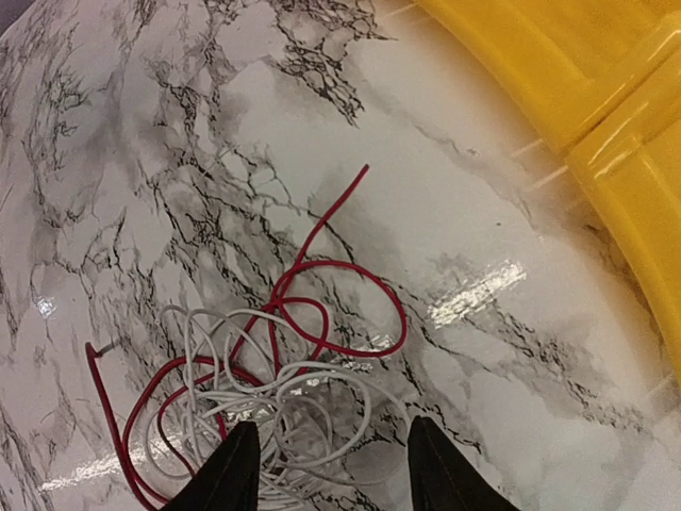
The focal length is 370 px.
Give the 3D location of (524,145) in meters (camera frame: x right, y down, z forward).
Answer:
(0.085, -0.048, 0.143)

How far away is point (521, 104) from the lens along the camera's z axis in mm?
120

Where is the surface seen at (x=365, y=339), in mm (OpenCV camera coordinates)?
(13, 34, 141)

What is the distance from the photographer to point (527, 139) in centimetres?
14.3

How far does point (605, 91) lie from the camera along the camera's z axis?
89 millimetres

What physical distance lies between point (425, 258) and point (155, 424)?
14.8 cm

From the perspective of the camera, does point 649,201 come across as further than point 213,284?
No

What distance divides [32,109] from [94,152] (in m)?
0.146

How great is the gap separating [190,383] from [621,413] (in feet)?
0.615

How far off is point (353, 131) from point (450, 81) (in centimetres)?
5.4

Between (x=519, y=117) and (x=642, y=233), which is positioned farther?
(x=519, y=117)

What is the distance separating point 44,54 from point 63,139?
17.4 centimetres

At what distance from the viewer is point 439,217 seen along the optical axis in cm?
14.5

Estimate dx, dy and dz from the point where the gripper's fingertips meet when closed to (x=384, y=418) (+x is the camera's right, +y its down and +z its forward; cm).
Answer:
(2.0, 1.3, 3.9)

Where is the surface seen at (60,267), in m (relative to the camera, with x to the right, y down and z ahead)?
(-0.171, 0.010, 0.187)

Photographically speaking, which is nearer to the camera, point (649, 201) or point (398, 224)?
point (649, 201)

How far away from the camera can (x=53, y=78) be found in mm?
246

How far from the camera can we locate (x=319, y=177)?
0.160 meters

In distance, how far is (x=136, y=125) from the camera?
196mm

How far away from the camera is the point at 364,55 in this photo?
0.170 meters

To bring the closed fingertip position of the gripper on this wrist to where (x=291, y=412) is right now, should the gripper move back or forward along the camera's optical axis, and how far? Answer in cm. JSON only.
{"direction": "forward", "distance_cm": 4.7}

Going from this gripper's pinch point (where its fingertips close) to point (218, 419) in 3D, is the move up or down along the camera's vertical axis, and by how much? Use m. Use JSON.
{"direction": "down", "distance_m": 0.022}

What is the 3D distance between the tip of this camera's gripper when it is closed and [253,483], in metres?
0.026

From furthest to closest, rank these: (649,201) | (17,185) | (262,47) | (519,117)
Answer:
(17,185) → (262,47) → (519,117) → (649,201)

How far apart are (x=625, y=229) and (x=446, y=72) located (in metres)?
0.110

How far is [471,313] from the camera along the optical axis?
5.28 inches

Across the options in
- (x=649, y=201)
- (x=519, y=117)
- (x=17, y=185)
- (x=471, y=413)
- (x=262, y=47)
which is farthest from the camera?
(x=17, y=185)
